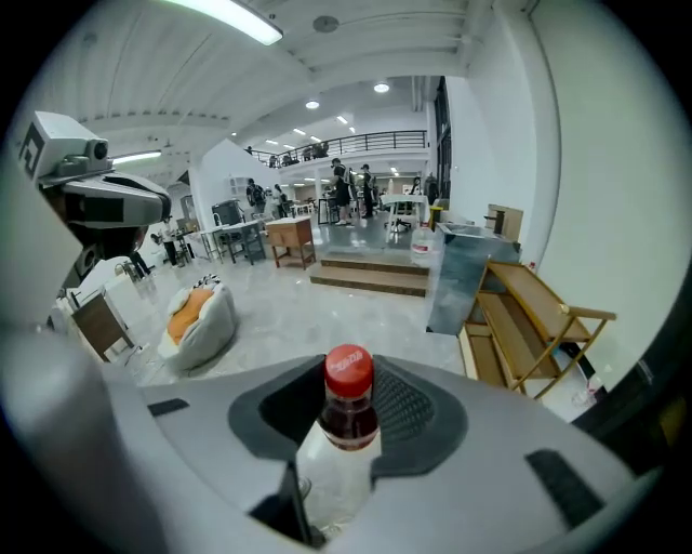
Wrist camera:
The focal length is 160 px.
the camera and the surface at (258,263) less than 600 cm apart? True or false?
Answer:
True
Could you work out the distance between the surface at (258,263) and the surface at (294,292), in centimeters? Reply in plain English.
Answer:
Measured in 3D, the distance from the surface at (258,263) to the surface at (294,292) is 179.4 cm.
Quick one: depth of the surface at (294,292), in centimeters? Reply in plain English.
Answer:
The distance between the lens and the surface at (294,292) is 205.7 cm.
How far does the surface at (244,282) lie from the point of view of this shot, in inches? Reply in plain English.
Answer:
Along the camera's viewing axis, the surface at (244,282) is 94.9 in out.
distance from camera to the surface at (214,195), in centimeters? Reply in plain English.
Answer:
Relative to the camera, the surface at (214,195) sits at a depth of 391.8 cm.
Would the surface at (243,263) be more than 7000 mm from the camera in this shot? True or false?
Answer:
False
